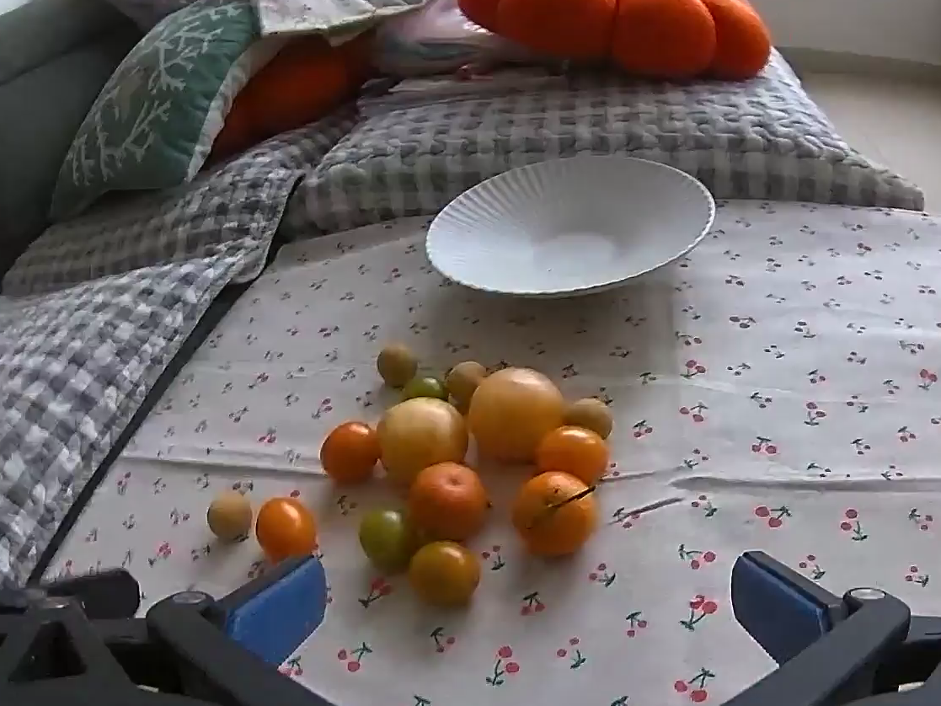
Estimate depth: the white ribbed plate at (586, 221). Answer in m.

0.50 metres

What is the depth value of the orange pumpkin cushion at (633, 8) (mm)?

532 millimetres

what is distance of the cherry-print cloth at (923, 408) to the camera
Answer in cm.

34 centimetres

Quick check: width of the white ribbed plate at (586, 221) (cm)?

21 centimetres

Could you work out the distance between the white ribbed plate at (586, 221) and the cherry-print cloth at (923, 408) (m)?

0.30 metres

